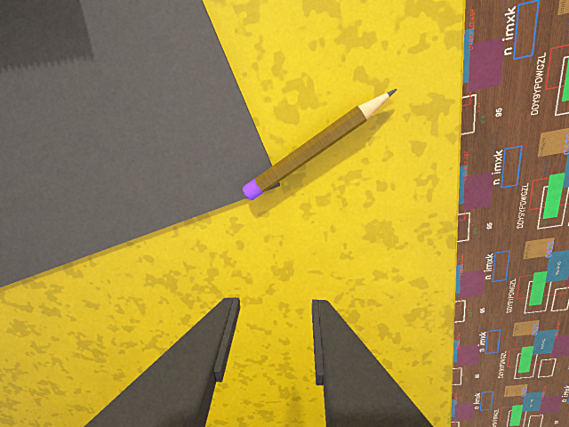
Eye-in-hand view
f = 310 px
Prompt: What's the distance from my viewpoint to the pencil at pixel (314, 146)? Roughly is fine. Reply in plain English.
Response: The depth of the pencil at pixel (314, 146) is 152 mm.

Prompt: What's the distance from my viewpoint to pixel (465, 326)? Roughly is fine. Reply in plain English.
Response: The depth of pixel (465, 326) is 1175 mm.

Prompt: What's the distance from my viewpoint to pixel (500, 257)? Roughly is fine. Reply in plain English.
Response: The depth of pixel (500, 257) is 1042 mm.

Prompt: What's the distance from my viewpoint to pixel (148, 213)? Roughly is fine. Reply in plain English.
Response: The depth of pixel (148, 213) is 182 mm.

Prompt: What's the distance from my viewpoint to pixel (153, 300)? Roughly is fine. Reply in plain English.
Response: The depth of pixel (153, 300) is 213 mm.

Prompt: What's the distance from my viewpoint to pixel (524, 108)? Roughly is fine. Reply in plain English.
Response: The depth of pixel (524, 108) is 843 mm.

